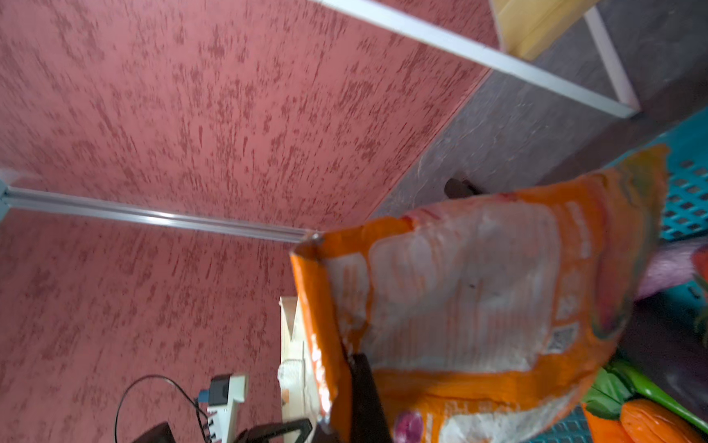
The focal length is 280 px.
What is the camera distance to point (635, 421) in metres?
0.230

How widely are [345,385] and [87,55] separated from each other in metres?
0.597

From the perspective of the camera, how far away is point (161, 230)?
2.629 feet

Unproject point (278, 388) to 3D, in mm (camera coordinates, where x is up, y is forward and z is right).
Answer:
(-420, 747, -205)

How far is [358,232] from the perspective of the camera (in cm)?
10.0

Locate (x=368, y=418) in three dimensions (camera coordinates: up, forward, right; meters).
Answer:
(-0.044, 0.067, 0.003)

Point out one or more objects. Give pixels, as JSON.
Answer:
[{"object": "orange sweet packet", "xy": [469, 294]}]

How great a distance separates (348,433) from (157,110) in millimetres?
620

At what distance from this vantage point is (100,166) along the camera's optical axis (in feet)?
2.038

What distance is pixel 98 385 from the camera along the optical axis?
2.009ft

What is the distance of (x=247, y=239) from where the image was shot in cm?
89.3

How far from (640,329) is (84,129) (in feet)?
2.807

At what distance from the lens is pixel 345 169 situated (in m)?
0.692

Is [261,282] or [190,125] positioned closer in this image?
[190,125]

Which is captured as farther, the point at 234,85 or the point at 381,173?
the point at 381,173

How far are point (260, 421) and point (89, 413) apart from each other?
36.2cm

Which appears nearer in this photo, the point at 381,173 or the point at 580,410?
the point at 580,410

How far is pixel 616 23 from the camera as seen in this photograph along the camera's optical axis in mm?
305
